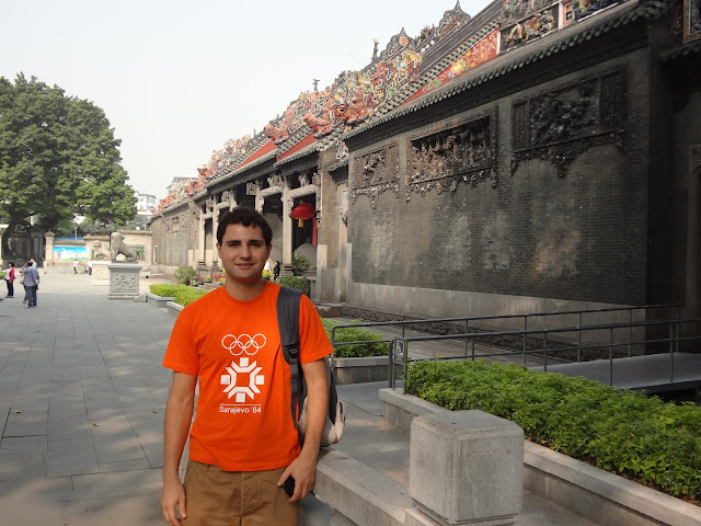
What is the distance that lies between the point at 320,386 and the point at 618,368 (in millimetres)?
7003

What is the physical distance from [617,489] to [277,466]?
2.47 metres

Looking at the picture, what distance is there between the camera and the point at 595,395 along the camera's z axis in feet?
16.6

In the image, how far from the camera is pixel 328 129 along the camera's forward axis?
1986 cm

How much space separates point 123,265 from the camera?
955 inches

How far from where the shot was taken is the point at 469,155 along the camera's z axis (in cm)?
1326

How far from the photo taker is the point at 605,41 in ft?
31.9

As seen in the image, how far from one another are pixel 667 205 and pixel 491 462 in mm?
8858

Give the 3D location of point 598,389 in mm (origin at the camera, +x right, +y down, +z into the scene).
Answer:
(2226, 1135, 5324)

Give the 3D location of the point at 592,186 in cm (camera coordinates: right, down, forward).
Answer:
(406, -128, 997)

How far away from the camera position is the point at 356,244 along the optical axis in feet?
59.2

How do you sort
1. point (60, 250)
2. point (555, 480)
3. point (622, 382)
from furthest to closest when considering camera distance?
point (60, 250)
point (622, 382)
point (555, 480)

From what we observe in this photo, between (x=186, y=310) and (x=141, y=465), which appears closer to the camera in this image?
(x=186, y=310)

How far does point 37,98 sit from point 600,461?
56345 millimetres

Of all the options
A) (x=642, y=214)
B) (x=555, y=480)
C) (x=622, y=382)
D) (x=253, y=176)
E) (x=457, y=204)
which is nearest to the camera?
(x=555, y=480)

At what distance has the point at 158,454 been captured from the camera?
5.14 metres

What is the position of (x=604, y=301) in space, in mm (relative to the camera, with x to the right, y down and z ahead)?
(4139, 635, 9688)

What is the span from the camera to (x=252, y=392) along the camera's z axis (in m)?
2.14

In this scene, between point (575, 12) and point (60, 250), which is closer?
point (575, 12)

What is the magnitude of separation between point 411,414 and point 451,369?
687 mm

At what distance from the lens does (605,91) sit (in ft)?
32.1

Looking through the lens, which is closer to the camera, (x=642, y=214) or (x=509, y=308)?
(x=642, y=214)

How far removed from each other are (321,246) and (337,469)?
17.4 meters
